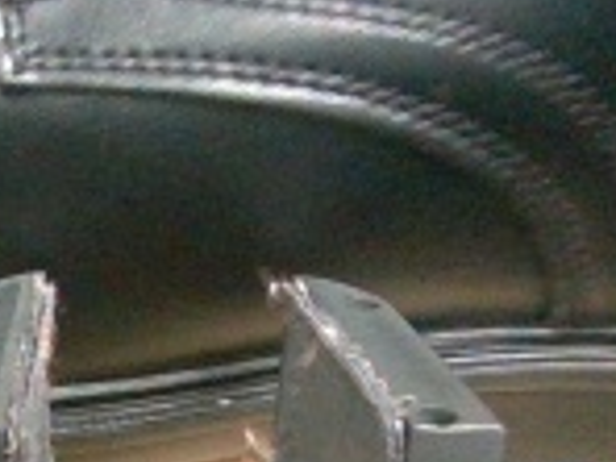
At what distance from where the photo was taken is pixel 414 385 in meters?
0.09

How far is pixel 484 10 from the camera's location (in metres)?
0.12

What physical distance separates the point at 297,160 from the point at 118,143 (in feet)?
0.07

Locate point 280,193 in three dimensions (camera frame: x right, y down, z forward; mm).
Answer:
(-4, -5, 120)

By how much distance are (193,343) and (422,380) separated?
38 millimetres

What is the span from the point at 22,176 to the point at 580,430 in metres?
0.08

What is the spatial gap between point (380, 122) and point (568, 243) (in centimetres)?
3.5

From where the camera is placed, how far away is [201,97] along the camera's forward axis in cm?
11.6

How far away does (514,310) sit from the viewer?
0.12 metres

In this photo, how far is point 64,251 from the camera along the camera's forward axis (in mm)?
106

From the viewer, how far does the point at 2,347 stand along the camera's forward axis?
0.08 metres

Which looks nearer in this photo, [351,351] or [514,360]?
[351,351]

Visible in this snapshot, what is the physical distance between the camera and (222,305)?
0.363ft

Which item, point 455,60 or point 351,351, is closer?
point 351,351

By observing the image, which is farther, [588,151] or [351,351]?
[588,151]

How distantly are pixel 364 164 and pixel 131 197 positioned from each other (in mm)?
30

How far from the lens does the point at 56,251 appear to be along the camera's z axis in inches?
4.13

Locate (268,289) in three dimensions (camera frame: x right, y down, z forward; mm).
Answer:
(-5, 7, 109)

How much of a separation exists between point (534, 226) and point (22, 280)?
0.07m

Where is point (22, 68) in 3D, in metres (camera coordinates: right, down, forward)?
(-0.036, -0.021, 0.113)

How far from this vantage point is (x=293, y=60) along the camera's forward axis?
11.9cm
